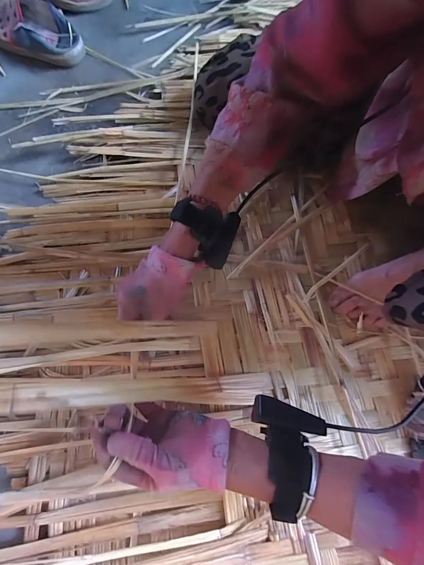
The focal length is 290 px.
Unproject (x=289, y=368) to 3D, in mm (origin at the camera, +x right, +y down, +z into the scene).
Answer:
(105, 125, 424)

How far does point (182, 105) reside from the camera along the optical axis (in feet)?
1.75

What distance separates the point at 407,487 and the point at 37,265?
498 mm

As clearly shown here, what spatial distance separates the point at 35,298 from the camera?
40.7 cm

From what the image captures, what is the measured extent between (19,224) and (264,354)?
1.433 feet

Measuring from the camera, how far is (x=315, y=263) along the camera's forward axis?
0.49m

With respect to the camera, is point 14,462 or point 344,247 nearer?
point 14,462

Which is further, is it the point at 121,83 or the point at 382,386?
the point at 121,83

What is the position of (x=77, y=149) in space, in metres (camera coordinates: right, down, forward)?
(-0.236, -0.228, 0.483)

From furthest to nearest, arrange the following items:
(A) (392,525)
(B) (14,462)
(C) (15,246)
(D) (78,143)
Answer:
1. (D) (78,143)
2. (C) (15,246)
3. (B) (14,462)
4. (A) (392,525)

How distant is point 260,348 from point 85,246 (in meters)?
0.31

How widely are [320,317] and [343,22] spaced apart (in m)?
0.34

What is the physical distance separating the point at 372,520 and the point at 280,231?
35.8 centimetres

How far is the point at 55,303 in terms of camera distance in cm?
40.3

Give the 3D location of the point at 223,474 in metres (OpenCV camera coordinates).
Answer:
(0.008, 0.171, 0.253)

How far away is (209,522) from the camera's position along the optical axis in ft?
1.17

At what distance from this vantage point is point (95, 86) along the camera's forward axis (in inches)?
21.47

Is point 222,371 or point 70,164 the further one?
point 70,164

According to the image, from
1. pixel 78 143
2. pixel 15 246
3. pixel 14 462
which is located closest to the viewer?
pixel 14 462

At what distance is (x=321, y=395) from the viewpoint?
42.7 centimetres

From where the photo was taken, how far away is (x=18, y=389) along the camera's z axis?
0.768 ft

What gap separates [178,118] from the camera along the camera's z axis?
0.52 meters

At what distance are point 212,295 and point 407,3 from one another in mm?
330
